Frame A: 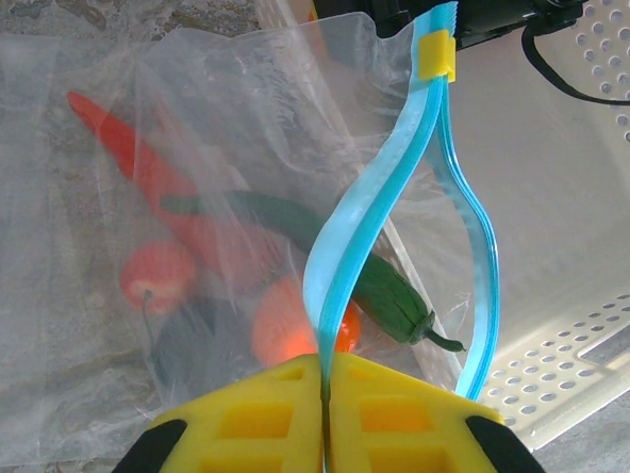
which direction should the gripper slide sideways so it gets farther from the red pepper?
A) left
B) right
B)
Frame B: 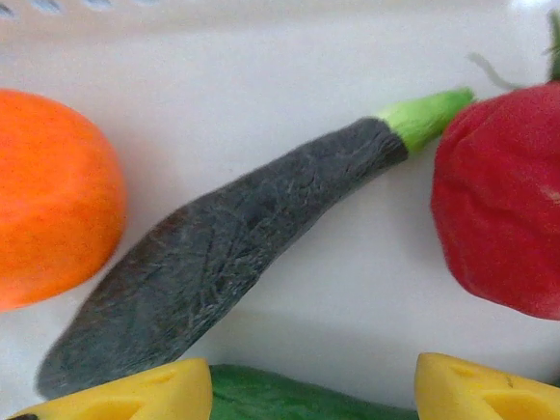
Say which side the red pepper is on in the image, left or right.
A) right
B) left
A)
